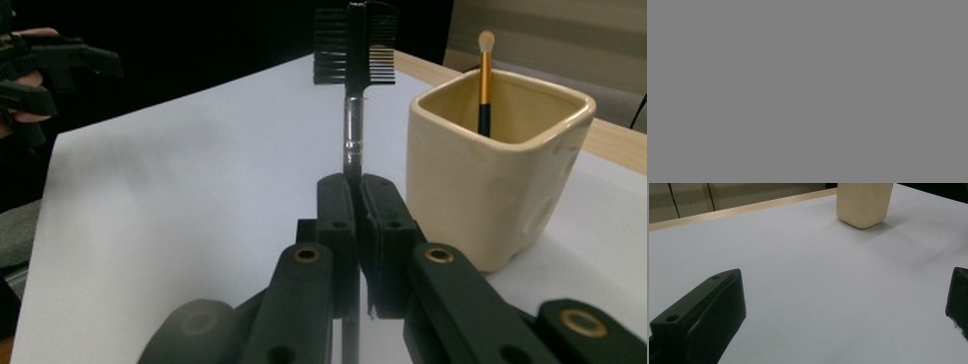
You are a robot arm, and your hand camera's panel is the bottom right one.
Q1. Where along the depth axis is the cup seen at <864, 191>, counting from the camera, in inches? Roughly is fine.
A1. 14 in

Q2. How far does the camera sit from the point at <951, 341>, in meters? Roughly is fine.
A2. 0.20 m

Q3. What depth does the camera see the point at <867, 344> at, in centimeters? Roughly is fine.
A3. 20 cm

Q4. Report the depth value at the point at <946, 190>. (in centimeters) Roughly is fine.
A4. 87 cm

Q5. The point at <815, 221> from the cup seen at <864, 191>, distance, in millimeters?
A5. 113 mm

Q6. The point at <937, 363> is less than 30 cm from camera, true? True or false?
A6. true

